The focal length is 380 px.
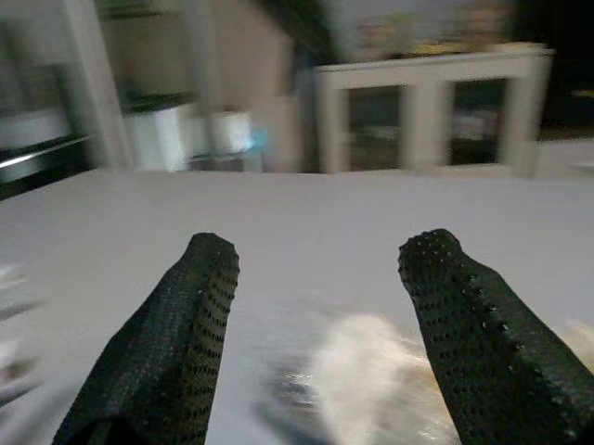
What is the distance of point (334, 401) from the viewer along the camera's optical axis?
18.6cm

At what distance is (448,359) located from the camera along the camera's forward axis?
0.080m

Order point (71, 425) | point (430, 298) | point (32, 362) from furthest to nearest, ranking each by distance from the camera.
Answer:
point (32, 362), point (430, 298), point (71, 425)

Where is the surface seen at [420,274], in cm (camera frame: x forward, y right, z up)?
(9.7, 3.2, -1.4)

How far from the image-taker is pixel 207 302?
0.074 m

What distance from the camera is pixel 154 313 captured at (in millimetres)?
65

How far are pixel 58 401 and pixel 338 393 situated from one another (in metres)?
0.197

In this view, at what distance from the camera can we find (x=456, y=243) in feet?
0.294

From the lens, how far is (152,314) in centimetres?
6.5

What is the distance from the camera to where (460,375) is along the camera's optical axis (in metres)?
0.074

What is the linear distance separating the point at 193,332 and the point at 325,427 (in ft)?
0.472

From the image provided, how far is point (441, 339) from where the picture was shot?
84 millimetres

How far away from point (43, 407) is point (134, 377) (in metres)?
0.262

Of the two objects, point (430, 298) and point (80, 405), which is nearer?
point (80, 405)

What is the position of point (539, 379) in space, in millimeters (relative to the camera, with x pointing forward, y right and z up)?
(57, 37, -24)

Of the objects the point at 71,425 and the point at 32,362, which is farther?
the point at 32,362

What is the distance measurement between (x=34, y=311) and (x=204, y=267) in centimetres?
36.2

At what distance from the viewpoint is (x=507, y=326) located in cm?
6.4

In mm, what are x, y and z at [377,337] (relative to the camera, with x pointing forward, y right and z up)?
(215, 47, -68)

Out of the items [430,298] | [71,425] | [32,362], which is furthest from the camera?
[32,362]

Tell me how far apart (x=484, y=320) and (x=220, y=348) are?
54mm

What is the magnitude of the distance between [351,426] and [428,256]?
5.00 inches

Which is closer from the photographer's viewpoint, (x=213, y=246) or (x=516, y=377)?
(x=516, y=377)
